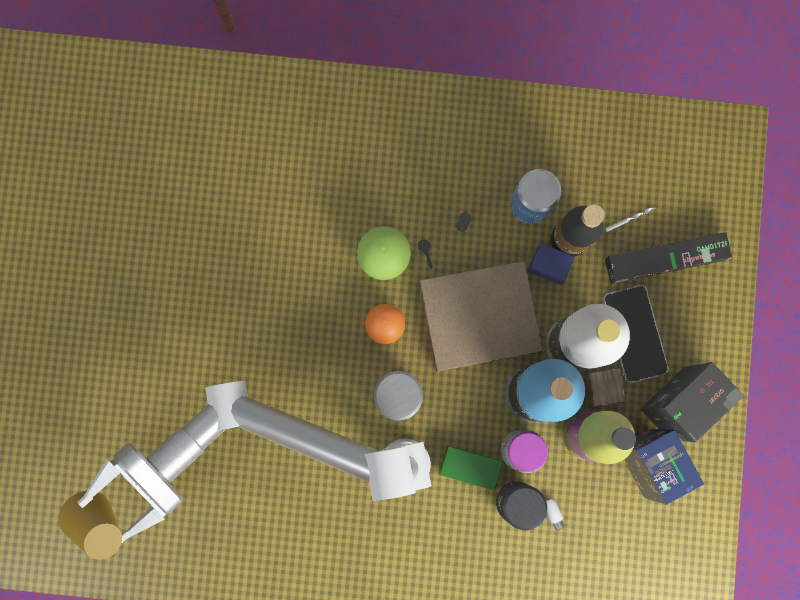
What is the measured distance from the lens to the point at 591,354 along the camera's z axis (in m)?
1.66

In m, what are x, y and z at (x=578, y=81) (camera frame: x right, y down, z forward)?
(0.425, -0.520, 2.851)

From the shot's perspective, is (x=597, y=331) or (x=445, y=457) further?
(x=445, y=457)

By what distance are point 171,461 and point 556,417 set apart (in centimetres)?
55.5

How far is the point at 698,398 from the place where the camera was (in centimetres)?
174.6

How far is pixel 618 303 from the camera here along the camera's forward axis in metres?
1.92

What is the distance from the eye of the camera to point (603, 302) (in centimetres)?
192.6

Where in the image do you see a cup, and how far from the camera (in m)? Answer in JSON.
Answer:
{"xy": [91, 525], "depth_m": 1.675}

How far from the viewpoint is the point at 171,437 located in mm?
1743

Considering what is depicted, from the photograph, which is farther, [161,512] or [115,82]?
[115,82]

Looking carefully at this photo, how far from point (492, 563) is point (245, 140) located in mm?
784

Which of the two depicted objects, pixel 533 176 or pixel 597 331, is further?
pixel 533 176

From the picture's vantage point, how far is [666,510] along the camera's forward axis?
189.5 cm

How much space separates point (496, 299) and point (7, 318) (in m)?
0.78

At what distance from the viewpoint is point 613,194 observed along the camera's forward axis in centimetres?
194.4

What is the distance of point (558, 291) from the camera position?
192.7cm

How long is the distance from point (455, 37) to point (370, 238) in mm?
1143

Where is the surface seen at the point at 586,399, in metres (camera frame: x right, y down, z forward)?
(0.298, 0.159, 1.910)
